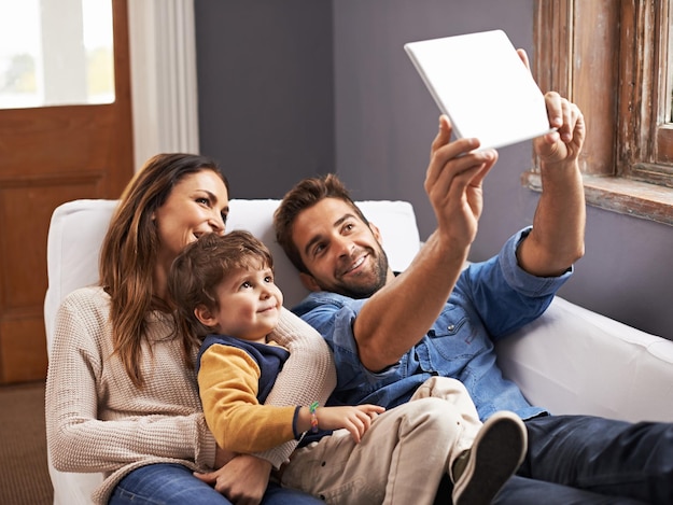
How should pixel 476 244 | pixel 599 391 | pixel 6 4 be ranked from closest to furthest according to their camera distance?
pixel 599 391
pixel 476 244
pixel 6 4

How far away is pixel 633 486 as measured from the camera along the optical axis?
1314 mm

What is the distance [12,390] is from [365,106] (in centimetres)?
170

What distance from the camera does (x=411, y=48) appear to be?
1.43 metres

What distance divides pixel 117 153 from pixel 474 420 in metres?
2.41

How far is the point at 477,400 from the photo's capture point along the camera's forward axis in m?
1.81

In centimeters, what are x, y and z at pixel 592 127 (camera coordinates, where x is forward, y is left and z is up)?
(229, -62, 30)

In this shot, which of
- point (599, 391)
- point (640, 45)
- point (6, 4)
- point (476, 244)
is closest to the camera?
point (599, 391)

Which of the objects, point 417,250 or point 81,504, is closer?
point 81,504

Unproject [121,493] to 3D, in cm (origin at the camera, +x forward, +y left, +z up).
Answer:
(153, 35, -39)

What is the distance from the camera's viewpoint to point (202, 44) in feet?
11.7

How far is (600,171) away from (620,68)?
25 cm

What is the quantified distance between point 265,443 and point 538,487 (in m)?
0.43

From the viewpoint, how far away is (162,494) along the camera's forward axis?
1456mm

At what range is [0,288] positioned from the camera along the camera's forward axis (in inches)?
140

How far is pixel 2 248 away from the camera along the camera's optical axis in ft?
11.6

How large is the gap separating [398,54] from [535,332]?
4.83 feet

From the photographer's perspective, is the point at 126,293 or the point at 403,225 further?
the point at 403,225

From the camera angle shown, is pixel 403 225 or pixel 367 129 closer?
pixel 403 225

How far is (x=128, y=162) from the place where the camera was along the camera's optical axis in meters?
3.64

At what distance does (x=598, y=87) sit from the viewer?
2.27m

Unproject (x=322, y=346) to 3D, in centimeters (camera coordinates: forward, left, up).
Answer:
(171, 3, -17)

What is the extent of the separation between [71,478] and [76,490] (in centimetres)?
5
